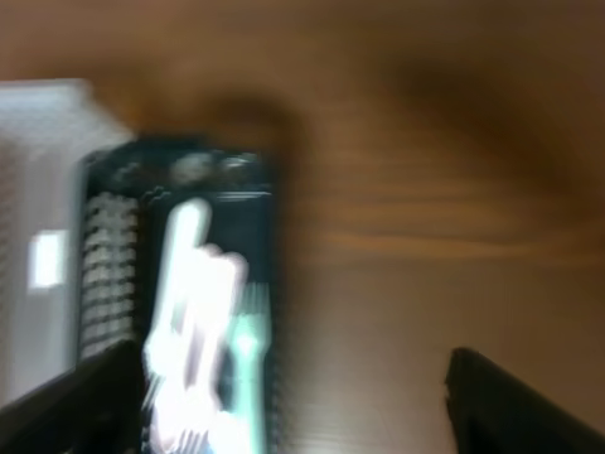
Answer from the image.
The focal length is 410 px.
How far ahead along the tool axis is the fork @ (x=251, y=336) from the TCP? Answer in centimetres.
18.2 centimetres
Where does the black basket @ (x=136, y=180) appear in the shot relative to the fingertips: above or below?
Above
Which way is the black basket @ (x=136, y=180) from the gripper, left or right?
Left
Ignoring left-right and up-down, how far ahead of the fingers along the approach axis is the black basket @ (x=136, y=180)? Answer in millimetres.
210 millimetres
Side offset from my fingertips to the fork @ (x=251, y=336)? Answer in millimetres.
Left: 34 millimetres
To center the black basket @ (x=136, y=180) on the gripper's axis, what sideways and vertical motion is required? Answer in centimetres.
Left: 11.5 centimetres; down: 2.3 centimetres
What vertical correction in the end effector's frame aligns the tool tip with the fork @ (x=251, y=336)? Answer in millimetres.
Down: 140 millimetres
